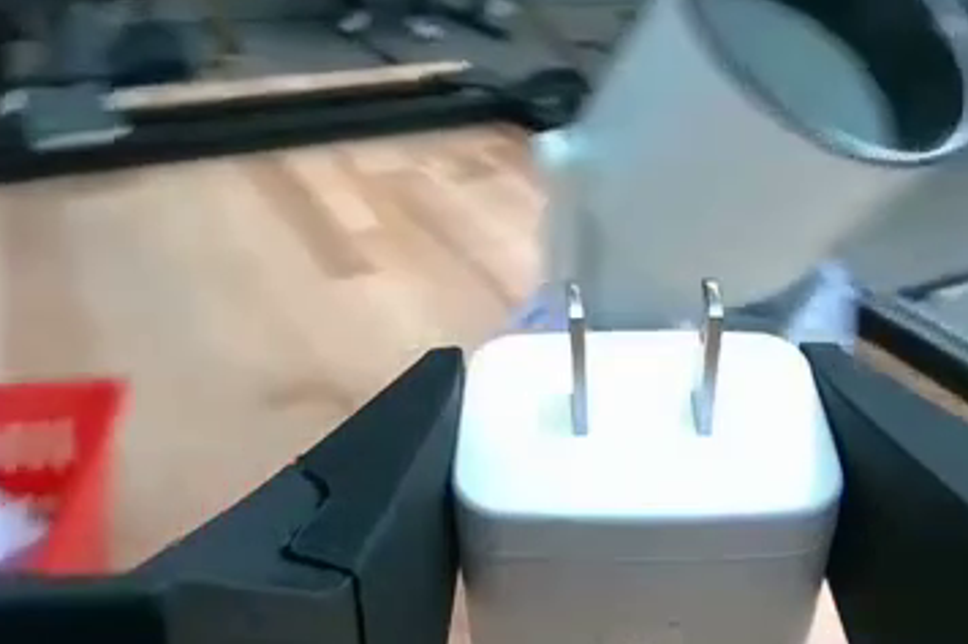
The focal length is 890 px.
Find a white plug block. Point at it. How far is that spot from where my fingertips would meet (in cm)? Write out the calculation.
Where the fingertips would meet: pixel (651, 395), depth ≈ 10.9 cm
White plug block: pixel (645, 525), depth ≈ 8.0 cm
Forward = object depth - fingertip depth = 8.0 - 10.9 = -2.9 cm
Right of the fingertips ≈ -0.3 cm
Down from the fingertips ≈ 0.7 cm
Total distance = √(forward² + right² + down²) = √((-2.9)² + (-0.3)² + 0.7²) = 3.0 cm
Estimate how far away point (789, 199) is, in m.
0.270
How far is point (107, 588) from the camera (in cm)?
3.6
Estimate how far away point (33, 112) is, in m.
0.563
